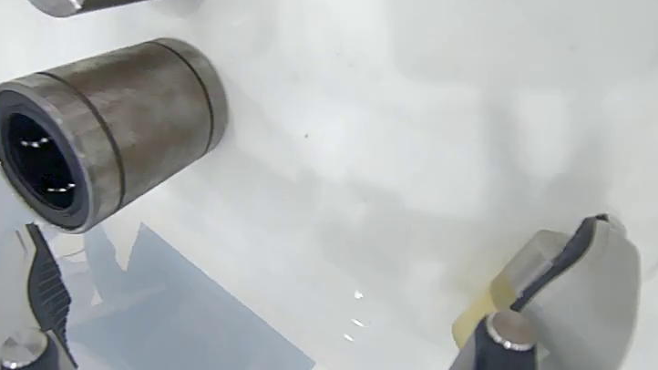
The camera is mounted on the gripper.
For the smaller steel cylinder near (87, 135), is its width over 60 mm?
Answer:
no
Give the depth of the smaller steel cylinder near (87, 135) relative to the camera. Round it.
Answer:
13 cm.
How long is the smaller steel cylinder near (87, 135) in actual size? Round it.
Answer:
8 cm, roughly.
